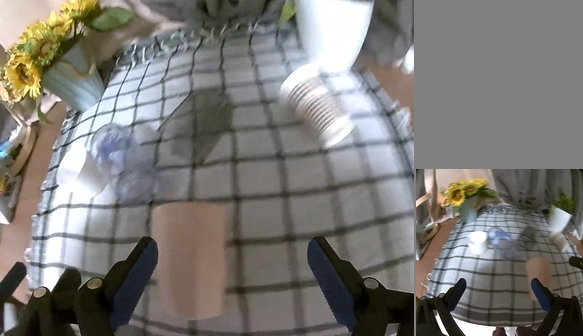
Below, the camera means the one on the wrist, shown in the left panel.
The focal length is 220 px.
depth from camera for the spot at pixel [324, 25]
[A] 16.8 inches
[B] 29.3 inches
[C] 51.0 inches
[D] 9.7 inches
D
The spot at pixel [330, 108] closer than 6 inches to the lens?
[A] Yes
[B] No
B
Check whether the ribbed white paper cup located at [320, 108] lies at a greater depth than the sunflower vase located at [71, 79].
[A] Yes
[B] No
B
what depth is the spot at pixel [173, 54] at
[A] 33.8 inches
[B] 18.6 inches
B
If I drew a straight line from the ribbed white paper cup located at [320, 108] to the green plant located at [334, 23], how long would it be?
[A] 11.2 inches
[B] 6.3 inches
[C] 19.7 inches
B
